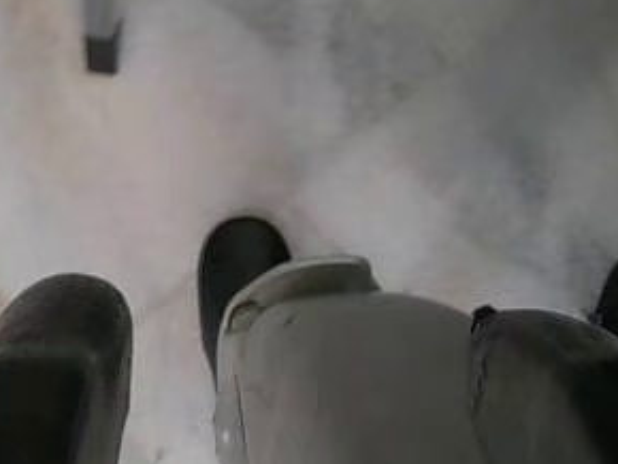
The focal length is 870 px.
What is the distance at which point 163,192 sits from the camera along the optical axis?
62.5 centimetres

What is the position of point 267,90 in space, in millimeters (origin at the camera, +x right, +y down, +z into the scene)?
(-31, -103, 629)

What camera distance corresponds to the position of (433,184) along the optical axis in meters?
0.648

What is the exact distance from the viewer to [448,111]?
0.646m

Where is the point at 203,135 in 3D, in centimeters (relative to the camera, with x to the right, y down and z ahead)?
(-7.7, -7.0, 62.6)

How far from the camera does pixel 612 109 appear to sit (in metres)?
0.659

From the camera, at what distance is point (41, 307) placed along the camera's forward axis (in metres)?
0.084

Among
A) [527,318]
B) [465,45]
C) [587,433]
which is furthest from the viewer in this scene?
[465,45]

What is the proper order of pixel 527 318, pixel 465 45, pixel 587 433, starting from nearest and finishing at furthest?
pixel 587 433
pixel 527 318
pixel 465 45

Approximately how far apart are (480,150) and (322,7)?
0.509 ft

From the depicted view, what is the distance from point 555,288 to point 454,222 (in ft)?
0.296

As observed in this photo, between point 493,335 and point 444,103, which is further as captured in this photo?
point 444,103

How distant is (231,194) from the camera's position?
631mm

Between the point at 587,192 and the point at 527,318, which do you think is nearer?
the point at 527,318

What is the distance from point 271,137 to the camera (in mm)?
632

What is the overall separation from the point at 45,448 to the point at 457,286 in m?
0.607

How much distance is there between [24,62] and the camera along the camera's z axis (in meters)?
0.607

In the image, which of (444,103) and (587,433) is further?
(444,103)

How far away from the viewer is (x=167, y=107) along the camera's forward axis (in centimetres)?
62.1

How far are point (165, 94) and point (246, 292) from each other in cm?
32.7

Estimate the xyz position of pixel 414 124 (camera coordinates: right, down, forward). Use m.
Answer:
(0.075, -0.078, 0.644)

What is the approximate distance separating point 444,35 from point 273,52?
0.408ft

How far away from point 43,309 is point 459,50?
1.946 ft
